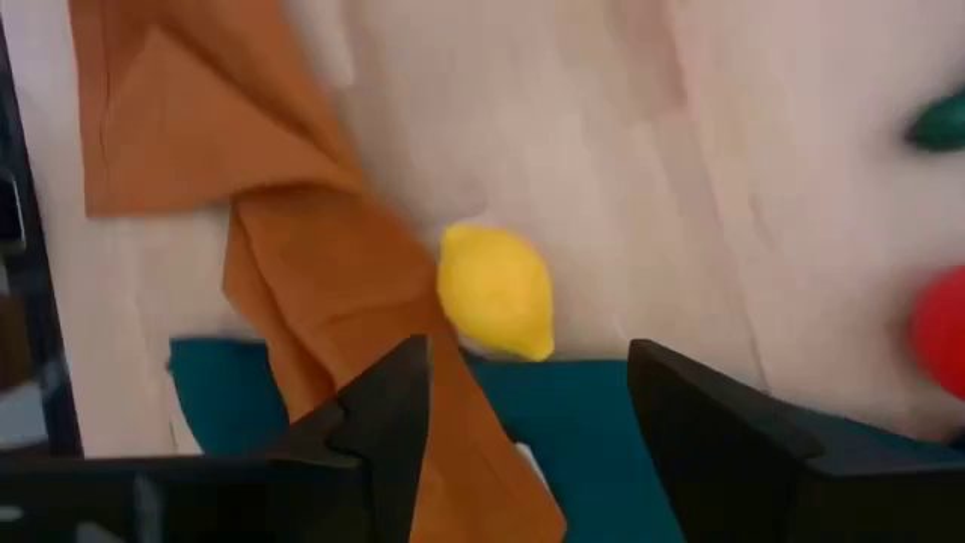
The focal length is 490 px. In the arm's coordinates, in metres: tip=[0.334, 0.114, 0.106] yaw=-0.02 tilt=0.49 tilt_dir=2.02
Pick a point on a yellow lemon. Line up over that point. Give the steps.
Yellow lemon: pixel (493, 285)
Spot straight below the gripper: (558, 338)
Error right in the image ≈ -0.021 m
Error up in the image ≈ 0.020 m
Image right, in the arm's axes = (cos(yaw), sin(yaw)) = (cos(-0.02), sin(-0.02)) = (1.000, -0.020)
Image up, in the arm's axes = (-sin(yaw), cos(yaw)) = (0.020, 1.000)
Move = error right × image right + error up × image up = -0.021 × (1.000, -0.020) + 0.020 × (0.020, 1.000) = (-0.021, 0.020) m
New position = tip + move = (0.334, 0.114) + (-0.021, 0.020) = (0.313, 0.134) m
Distance to move = √((-0.021)² + 0.020²) = 0.029 m
Lined up to begin with (within 0.02 m)? 0.029 ≥ 0.02, so no
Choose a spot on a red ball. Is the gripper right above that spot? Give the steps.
Red ball: pixel (940, 311)
Spot straight below the gripper: (558, 338)
Error right in the image ≈ 0.131 m
Error up in the image ≈ 0.011 m
Image right, in the arm's axes = (cos(yaw), sin(yaw)) = (cos(-0.02), sin(-0.02)) = (1.000, -0.020)
Image up, in the arm's axes = (-sin(yaw), cos(yaw)) = (0.020, 1.000)
Move = error right × image right + error up × image up = 0.131 × (1.000, -0.020) + 0.011 × (0.020, 1.000) = (0.131, 0.008) m
New position = tip + move = (0.334, 0.114) + (0.131, 0.008) = (0.465, 0.122) m
Distance to move = √(0.131² + 0.008²) = 0.131 m
Lined up (within 0.02 m)? 0.131 ≥ 0.02, so no
